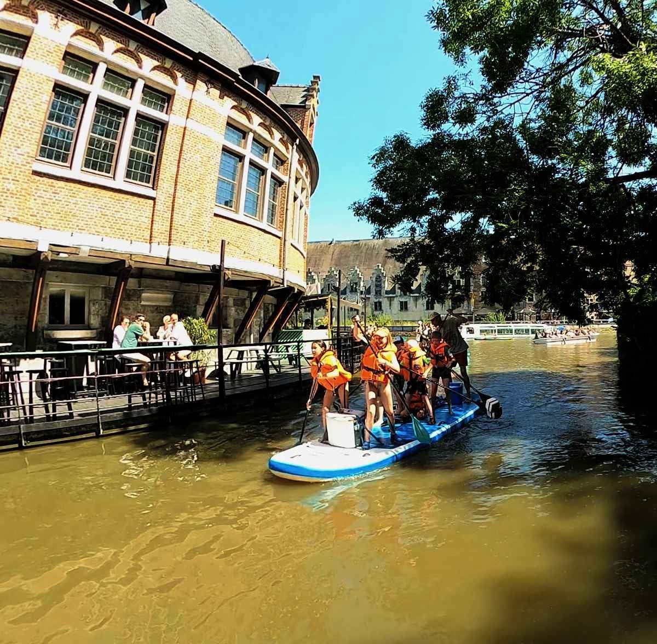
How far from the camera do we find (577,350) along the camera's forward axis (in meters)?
32.9

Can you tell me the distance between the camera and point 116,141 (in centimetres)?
1234

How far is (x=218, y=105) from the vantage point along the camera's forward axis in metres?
14.2

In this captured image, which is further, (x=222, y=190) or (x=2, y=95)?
(x=222, y=190)

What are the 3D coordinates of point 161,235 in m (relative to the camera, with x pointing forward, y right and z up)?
(12.82, -4.50, 2.34)

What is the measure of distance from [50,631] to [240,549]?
5.20 feet

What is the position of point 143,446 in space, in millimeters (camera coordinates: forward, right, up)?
(7949, -3103, -2076)

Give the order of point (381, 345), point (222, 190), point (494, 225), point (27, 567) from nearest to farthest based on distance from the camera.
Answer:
point (27, 567) < point (381, 345) < point (494, 225) < point (222, 190)

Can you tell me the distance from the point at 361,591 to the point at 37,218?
10621mm

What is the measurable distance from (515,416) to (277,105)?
1236cm

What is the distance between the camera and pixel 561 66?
383 inches

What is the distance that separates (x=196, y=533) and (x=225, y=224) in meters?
11.4

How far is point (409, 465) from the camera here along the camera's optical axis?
6848 millimetres

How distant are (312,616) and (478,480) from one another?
345 cm

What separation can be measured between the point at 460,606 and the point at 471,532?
49.5 inches

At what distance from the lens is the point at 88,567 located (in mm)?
4164

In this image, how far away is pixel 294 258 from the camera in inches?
753

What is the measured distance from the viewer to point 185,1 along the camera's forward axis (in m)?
17.3

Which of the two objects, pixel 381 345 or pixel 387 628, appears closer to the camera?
pixel 387 628

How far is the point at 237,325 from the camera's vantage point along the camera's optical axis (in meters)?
16.4

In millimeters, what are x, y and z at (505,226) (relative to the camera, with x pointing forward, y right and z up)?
(8398, 3133, 1690)

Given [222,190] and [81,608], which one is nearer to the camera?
[81,608]

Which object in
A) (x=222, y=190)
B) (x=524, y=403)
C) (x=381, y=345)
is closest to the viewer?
(x=381, y=345)
